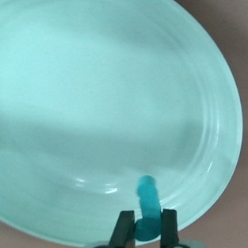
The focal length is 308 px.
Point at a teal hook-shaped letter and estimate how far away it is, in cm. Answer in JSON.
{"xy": [146, 204], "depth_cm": 15.0}
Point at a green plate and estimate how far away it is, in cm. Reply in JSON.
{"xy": [54, 93], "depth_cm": 20.0}
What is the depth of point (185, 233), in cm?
26.1
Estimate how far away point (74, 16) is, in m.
0.174
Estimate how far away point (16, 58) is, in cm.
18.8
